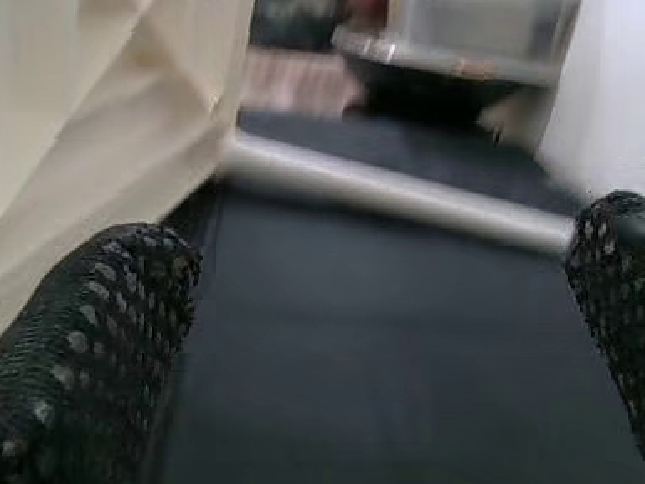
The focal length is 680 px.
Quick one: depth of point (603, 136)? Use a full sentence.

Point (603, 136) sits 0.825 metres from the camera.

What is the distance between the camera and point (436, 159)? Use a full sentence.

Point (436, 159) is at a depth of 0.817 metres.

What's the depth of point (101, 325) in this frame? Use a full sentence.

The z-distance from the camera to point (101, 325) is 0.073 metres.

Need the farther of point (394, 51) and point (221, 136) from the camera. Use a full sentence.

Seen from the camera, of point (394, 51) and point (221, 136) the further one is point (394, 51).

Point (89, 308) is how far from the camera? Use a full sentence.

Point (89, 308) has a depth from the camera of 0.072 metres.

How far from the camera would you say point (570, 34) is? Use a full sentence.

Along the camera's viewing axis, point (570, 34) is 0.946 metres out.

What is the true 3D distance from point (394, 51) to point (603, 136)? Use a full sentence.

distance from point (394, 51) to point (603, 136) is roughly 0.343 metres

